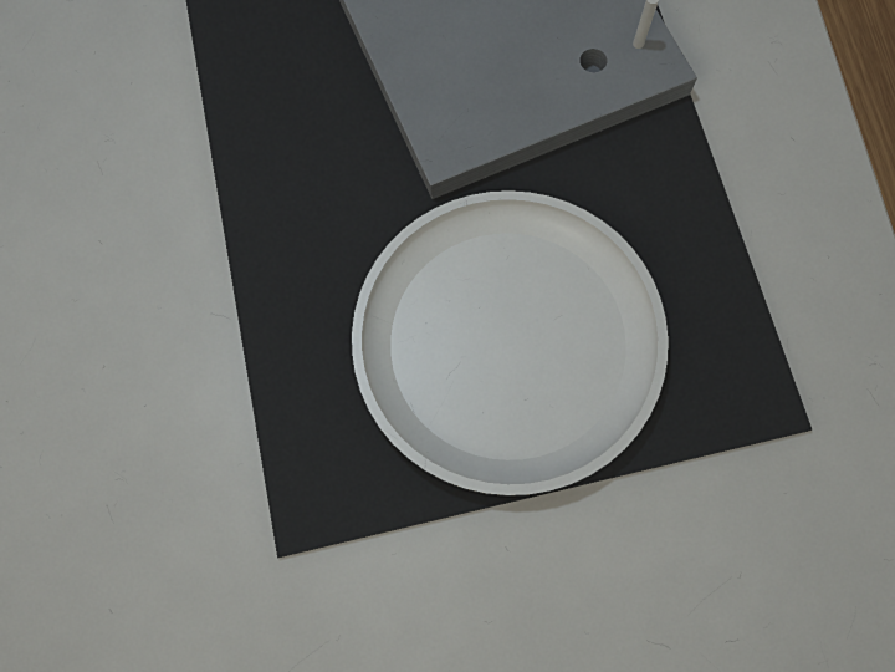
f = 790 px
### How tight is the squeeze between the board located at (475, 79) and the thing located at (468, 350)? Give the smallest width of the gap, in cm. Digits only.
1.1

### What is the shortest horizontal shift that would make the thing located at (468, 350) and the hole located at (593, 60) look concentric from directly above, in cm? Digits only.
13.7

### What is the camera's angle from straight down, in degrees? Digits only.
16

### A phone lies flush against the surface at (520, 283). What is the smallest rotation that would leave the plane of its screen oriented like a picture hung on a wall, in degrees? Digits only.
90

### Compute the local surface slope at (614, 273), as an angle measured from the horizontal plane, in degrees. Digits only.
32

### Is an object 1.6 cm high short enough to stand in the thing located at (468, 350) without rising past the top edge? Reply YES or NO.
NO

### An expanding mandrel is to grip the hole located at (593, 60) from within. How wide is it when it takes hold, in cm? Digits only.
1.3

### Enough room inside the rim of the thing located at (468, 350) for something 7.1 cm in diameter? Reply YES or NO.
YES

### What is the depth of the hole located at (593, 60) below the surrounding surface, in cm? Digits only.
1.2

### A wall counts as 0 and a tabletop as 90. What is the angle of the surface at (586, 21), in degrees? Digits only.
90

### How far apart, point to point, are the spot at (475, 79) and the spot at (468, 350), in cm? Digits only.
12.6

